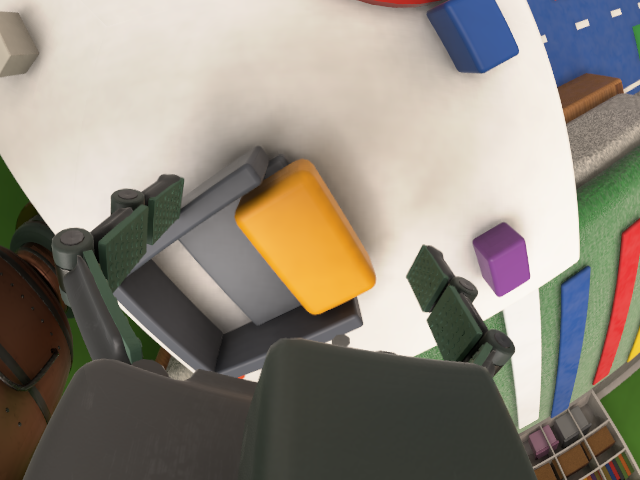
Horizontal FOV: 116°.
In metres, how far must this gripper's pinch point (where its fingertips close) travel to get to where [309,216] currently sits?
0.009

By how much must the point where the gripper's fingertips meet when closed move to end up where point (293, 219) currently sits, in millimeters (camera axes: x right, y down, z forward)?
(-5, -6, 4)

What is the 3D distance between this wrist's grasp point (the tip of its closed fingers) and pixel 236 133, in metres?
0.080

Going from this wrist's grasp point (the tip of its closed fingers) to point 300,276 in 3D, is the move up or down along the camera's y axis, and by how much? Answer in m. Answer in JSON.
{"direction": "down", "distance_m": 0.028}

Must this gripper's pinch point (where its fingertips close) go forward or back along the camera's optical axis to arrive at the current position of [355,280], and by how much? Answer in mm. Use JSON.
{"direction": "forward", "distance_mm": 26}

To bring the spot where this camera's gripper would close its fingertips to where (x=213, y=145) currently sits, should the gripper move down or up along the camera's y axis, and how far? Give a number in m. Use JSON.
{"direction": "up", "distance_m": 0.057}

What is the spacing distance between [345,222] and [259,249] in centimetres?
5.5

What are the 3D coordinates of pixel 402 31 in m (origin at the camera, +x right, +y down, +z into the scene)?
(0.052, -0.132, 0.165)

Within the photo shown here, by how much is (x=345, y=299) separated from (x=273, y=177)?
0.091 m

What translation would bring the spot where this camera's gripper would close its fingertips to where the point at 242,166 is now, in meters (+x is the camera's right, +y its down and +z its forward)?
(-0.030, -0.032, -0.016)

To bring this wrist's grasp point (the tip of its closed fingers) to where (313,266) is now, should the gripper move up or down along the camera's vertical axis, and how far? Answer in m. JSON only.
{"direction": "down", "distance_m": 0.022}

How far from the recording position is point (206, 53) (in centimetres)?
16.5

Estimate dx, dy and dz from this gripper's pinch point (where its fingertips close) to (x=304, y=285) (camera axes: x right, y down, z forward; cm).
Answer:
(0.0, 3.4, 2.6)

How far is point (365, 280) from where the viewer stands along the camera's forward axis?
19.9 cm

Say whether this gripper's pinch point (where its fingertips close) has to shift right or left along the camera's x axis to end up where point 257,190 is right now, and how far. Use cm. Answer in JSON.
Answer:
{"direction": "left", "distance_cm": 2.7}

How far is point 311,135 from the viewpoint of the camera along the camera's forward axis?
0.197 m

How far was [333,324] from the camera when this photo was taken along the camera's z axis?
0.211 metres

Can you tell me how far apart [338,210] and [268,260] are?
52 millimetres

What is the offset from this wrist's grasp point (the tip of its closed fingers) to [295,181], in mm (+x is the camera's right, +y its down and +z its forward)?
(-3, -26, -5)

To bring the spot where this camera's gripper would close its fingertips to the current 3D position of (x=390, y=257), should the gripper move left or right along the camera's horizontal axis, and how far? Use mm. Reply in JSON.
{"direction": "right", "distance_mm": 65}
